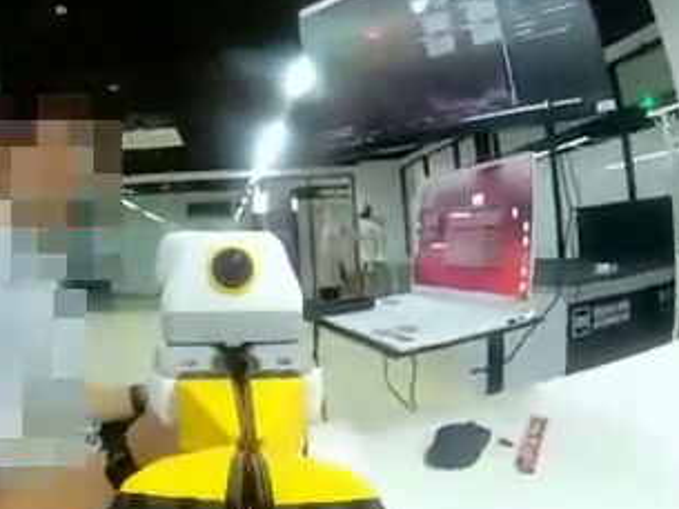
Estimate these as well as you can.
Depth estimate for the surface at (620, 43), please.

Depth: 3.190 metres.

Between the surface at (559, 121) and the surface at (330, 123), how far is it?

Estimated: 0.463 metres.

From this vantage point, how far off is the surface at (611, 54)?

3.280 metres from the camera.

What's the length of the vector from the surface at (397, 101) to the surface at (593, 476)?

The distance is about 0.686 metres.

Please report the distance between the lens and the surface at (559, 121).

It's roughly 0.664 metres from the lens.

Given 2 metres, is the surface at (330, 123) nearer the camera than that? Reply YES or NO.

YES

